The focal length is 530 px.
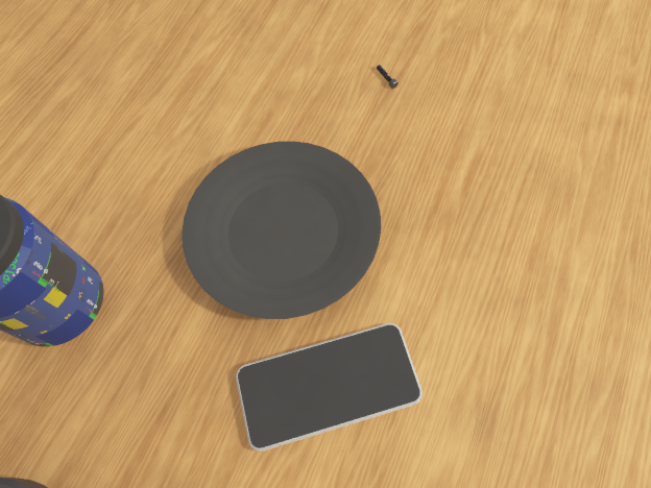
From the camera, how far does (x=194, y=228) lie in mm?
507

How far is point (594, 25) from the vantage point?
614 mm

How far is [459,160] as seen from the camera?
544 millimetres

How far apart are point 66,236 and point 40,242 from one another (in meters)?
0.142

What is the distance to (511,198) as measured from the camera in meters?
0.522

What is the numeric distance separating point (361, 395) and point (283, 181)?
0.739 ft

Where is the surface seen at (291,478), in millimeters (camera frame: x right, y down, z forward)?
(-27, 187, 426)

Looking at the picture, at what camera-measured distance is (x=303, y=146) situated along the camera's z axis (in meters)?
0.539

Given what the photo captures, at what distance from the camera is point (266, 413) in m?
0.440

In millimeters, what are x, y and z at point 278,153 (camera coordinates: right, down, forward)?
(-49, -93, 540)

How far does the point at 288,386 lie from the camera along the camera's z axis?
0.448 meters

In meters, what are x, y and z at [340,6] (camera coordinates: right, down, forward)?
(0.019, -0.294, 0.647)

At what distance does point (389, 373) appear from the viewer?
448 mm

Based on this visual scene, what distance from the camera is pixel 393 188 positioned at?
0.534 metres
